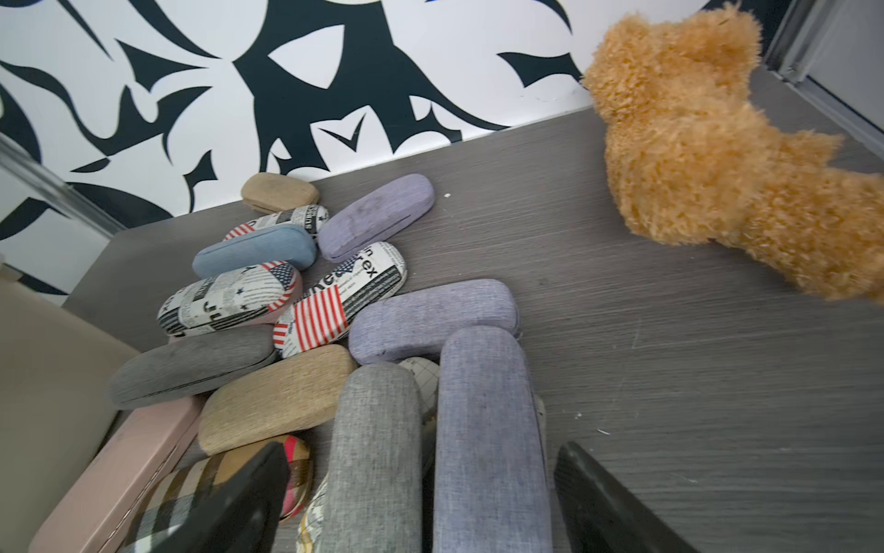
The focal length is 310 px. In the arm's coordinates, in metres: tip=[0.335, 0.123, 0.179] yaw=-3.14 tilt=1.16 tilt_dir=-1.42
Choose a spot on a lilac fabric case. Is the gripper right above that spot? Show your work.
Lilac fabric case: pixel (488, 431)
Where the gripper would land: (485, 494)
Error right in the image: about 0.005 m
Error up in the image: about 0.029 m
Image right, in the arm's axes = (cos(yaw), sin(yaw)) = (cos(-3.14), sin(-3.14)) = (-1.000, -0.002)
Image up, in the arm's axes = (-sin(yaw), cos(yaw)) = (0.002, -1.000)
Move = error right * image right + error up * image up = 0.005 * (-1.000, -0.002) + 0.029 * (0.002, -1.000) = (-0.005, -0.029) m
Goal = tip + move = (0.335, 0.123) + (-0.005, -0.029) = (0.330, 0.094) m
Distance to move = sqrt((-0.005)^2 + (-0.029)^2) = 0.029 m
Lined up (within 0.02 m)? 0.029 >= 0.02, so no
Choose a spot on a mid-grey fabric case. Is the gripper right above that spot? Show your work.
Mid-grey fabric case: pixel (375, 455)
Where the gripper would land: (485, 494)
Error right in the image: about -0.064 m
Error up in the image: about 0.019 m
Image right, in the arm's axes = (cos(yaw), sin(yaw)) = (cos(-3.14), sin(-3.14)) = (-1.000, -0.002)
Image up, in the arm's axes = (-sin(yaw), cos(yaw)) = (0.002, -1.000)
Move = error right * image right + error up * image up = -0.064 * (-1.000, -0.002) + 0.019 * (0.002, -1.000) = (0.064, -0.019) m
Goal = tip + move = (0.335, 0.123) + (0.064, -0.019) = (0.399, 0.104) m
Distance to move = sqrt(0.064^2 + (-0.019)^2) = 0.067 m
Lined up (within 0.02 m)? 0.067 >= 0.02, so no
